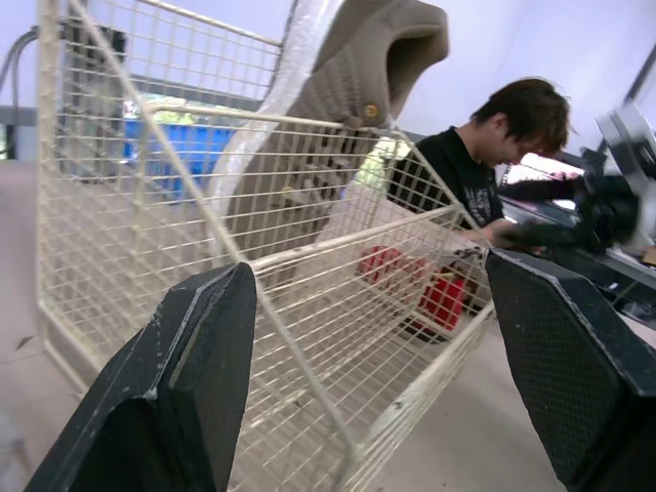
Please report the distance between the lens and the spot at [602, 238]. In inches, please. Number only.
10.6
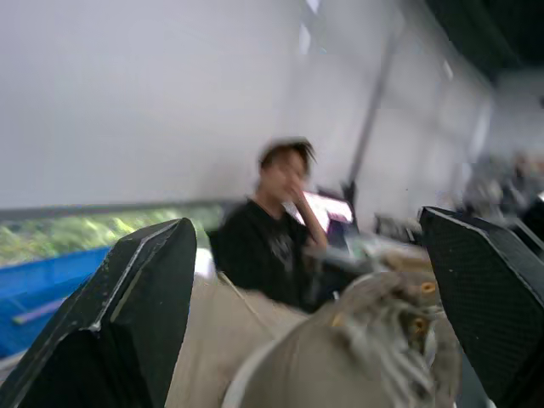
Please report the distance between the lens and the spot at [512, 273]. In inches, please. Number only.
2.6
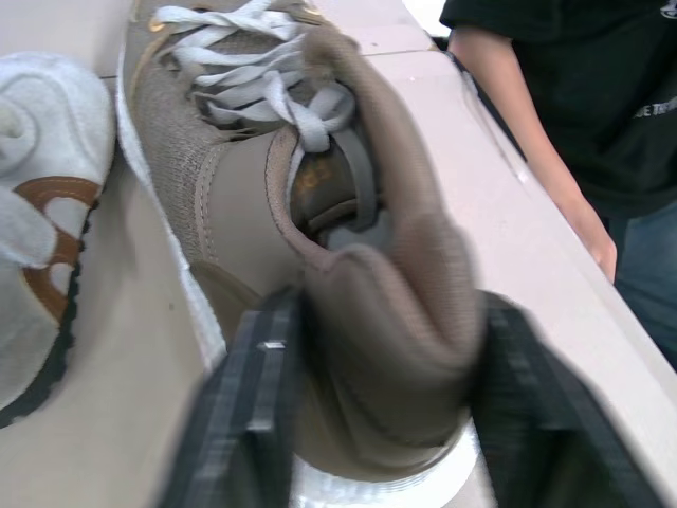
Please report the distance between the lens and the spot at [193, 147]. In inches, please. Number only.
4.7
